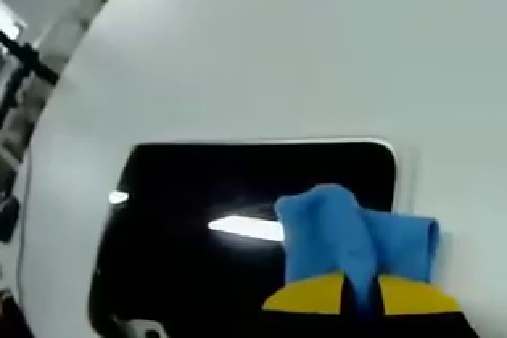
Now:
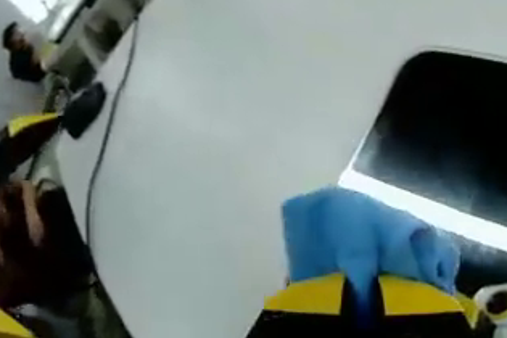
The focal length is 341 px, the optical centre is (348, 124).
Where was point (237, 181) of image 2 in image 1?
[74, 247]
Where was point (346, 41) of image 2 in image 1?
[114, 145]
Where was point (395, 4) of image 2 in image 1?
[136, 111]
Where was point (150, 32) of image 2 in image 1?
[38, 149]
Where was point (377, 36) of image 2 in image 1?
[125, 139]
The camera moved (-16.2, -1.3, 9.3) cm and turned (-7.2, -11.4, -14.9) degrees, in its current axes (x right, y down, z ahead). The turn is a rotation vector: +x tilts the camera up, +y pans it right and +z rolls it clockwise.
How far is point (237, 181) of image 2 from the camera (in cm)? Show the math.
Same point in image 1: (74, 247)
Lens distortion: too large to triangulate
Depth ≈ 19.5 cm
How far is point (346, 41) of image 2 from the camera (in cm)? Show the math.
Same point in image 1: (114, 145)
Lens distortion: too large to triangulate
Depth ≈ 21.6 cm
